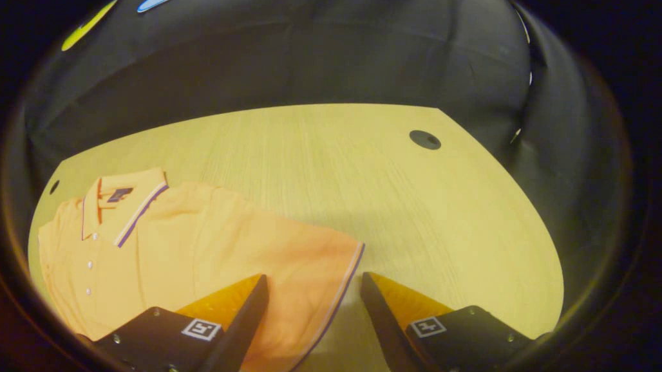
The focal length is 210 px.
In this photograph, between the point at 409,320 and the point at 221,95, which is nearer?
the point at 409,320

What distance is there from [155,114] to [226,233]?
35.0 cm

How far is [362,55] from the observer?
295 mm

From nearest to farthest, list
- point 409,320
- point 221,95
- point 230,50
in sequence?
point 409,320
point 230,50
point 221,95

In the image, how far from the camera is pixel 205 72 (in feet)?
0.828

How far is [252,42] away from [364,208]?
0.332 meters

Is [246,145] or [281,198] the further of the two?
[246,145]

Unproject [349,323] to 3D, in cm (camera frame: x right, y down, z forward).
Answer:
(1.5, 10.2, 10.6)

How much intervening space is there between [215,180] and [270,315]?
0.516 feet

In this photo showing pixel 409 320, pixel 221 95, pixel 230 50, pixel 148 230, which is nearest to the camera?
pixel 409 320

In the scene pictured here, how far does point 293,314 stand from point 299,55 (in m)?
0.385

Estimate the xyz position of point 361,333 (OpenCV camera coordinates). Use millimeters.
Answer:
(23, 109, 101)

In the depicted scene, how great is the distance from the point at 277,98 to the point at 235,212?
0.869 feet

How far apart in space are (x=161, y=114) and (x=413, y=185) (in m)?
0.449

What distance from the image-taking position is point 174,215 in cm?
15.7

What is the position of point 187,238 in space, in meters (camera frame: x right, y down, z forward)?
(-0.123, 0.052, 0.142)

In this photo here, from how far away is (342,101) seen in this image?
36.5 centimetres

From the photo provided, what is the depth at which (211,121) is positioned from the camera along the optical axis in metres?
0.286

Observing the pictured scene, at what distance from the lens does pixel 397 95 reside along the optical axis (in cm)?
37.1

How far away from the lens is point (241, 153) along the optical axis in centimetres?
22.6

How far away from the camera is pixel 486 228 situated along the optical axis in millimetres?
172

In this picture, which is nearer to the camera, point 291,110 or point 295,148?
point 295,148

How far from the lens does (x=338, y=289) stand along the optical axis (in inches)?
4.93
